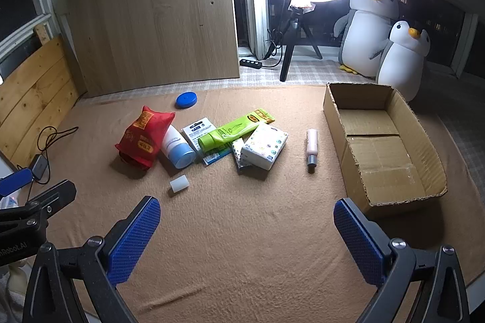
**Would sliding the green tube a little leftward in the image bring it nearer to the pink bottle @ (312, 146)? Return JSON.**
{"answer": "no"}

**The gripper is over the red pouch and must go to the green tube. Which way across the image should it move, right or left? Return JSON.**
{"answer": "right"}

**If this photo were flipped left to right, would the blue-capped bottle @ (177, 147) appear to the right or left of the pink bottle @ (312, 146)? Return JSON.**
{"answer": "right"}

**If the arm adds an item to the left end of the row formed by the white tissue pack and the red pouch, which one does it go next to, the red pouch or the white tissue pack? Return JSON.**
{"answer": "the red pouch"}

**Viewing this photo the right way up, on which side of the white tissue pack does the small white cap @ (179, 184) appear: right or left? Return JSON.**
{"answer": "left"}

